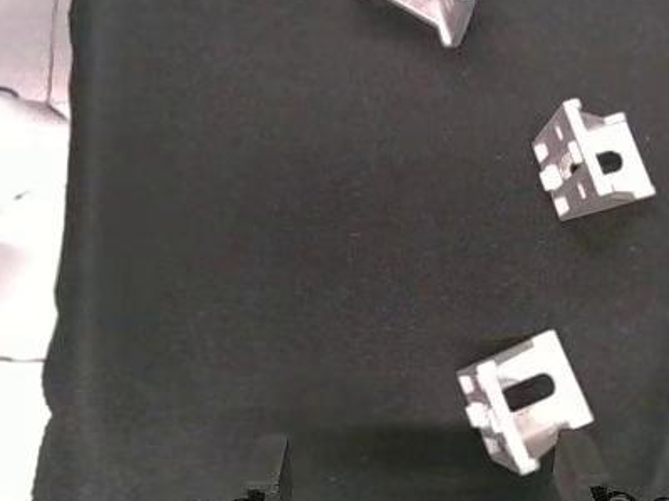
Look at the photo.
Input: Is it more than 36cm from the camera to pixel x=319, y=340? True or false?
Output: false
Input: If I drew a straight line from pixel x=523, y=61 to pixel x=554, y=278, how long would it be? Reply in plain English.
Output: It's about 9.1cm.
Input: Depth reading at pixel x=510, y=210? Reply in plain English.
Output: I'd say 25.3cm.
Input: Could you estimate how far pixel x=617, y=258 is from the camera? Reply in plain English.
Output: 24.9cm.
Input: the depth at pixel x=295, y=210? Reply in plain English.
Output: 25.3cm from the camera.
